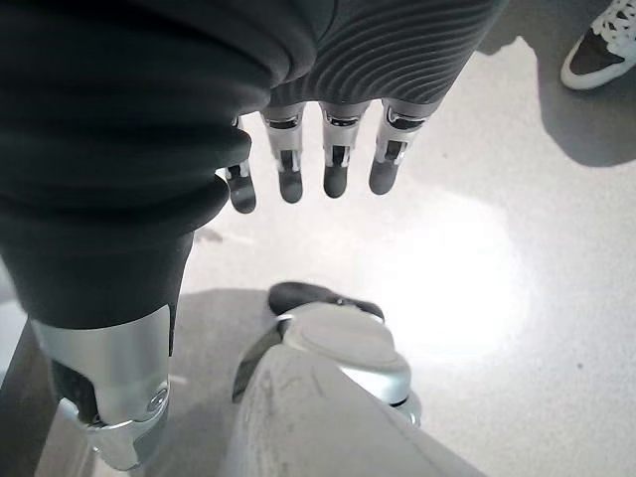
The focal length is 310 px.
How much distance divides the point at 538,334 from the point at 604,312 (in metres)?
0.110

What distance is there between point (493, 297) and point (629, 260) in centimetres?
22.6

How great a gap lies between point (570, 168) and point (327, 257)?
16.90 inches

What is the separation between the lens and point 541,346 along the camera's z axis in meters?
0.479

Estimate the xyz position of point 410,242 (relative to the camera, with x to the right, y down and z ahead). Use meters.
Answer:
(0.161, 0.004, 0.506)

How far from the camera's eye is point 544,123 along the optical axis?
51.3 cm

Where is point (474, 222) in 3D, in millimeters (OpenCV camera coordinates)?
(265, -31, 503)

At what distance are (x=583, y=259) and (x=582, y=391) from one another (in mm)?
203

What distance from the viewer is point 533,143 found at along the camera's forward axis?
511mm

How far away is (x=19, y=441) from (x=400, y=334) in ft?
1.994

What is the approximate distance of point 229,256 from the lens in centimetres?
51.8

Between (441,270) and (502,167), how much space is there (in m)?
0.202

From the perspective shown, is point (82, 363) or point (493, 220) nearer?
point (82, 363)

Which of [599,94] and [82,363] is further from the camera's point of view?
[599,94]

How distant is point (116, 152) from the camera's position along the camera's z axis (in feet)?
0.131

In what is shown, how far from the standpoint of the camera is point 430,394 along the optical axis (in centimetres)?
48.3

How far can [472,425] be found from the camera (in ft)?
1.558

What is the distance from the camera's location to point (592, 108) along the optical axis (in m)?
0.512

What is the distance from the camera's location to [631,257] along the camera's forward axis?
484 millimetres

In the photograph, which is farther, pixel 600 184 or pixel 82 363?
pixel 600 184

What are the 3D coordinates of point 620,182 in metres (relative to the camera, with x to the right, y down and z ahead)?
(0.505, -0.097, 0.498)
